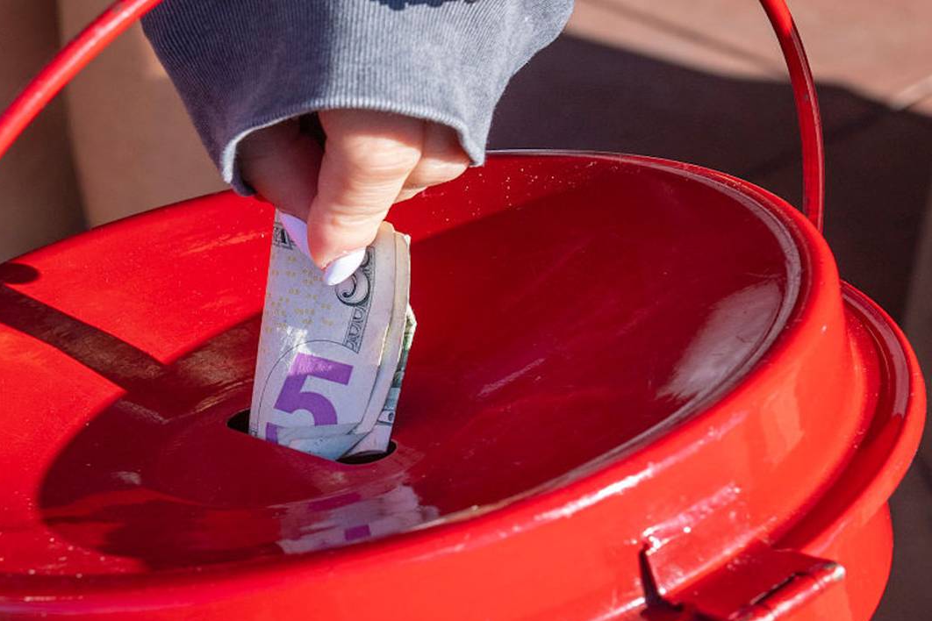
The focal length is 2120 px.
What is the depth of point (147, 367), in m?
0.574
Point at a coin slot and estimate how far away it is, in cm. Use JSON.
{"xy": [349, 460], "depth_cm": 53.4}
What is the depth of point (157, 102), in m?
0.729
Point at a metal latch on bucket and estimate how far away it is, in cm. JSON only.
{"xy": [760, 589], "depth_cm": 44.3}
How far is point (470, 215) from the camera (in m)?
0.599
